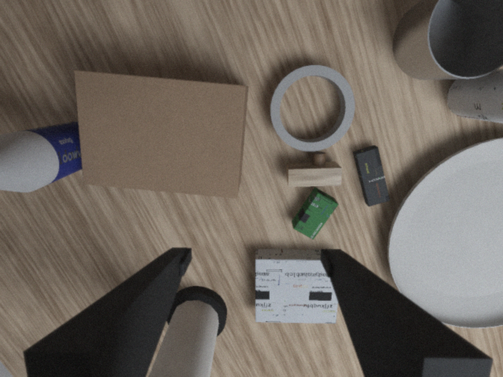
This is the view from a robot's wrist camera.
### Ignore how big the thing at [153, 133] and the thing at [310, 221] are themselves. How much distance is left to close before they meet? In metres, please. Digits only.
0.089

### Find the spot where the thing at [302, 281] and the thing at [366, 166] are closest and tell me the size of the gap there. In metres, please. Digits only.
0.078

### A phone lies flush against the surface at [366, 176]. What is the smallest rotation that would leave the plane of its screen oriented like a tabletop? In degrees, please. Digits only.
1

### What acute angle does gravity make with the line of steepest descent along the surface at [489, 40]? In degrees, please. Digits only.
1

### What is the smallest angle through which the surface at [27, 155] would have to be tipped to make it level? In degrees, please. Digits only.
66

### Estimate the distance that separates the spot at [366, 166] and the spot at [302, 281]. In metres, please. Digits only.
0.175

